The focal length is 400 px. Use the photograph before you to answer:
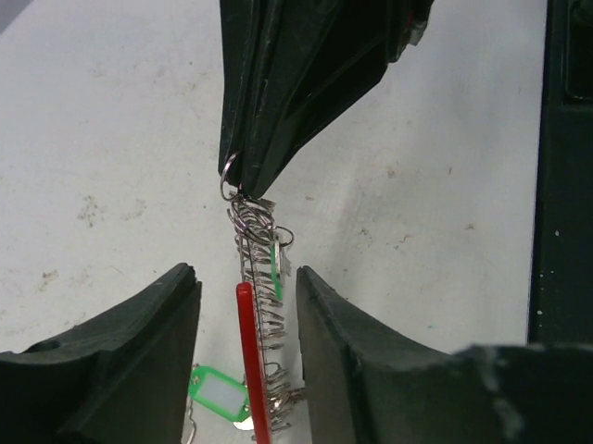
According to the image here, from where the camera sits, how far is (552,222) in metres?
0.28

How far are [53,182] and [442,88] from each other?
0.38m

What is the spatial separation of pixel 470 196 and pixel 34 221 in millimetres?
376

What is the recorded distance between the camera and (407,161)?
325 millimetres

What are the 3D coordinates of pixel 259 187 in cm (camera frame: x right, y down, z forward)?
(-1.5, -1.4, 16.3)

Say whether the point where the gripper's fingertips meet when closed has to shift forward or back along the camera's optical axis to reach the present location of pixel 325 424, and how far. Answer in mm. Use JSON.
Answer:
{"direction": "back", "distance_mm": 62}

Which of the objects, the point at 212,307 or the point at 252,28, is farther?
the point at 212,307

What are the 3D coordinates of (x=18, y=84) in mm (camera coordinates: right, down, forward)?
(-361, -179, 485)

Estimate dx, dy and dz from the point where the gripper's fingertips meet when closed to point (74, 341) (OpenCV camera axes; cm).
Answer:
(-2.2, 0.4, -7.6)

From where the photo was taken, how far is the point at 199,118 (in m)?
0.39

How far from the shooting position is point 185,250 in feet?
1.03

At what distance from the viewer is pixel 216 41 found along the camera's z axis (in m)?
0.46

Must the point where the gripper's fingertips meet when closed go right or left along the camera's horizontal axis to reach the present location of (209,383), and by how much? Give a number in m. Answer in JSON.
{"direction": "left", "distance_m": 0.037}

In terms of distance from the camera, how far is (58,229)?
1.134ft

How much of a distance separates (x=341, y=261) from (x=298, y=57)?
181mm

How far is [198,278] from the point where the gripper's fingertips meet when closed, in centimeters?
16.2

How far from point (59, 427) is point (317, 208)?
0.881ft

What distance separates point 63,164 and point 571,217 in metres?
0.44

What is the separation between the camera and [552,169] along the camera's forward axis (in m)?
0.30

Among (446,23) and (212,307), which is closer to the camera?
(212,307)

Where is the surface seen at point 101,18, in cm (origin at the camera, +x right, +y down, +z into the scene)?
(-27.3, -28.6, 53.7)

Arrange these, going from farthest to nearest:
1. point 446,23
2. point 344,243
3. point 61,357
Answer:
point 446,23 > point 344,243 > point 61,357

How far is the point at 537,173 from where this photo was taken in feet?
1.00

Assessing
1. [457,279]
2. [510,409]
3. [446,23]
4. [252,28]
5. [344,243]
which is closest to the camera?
[510,409]

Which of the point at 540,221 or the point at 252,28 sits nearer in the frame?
the point at 252,28

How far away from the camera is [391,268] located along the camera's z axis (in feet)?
0.92

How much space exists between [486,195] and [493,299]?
0.258 feet
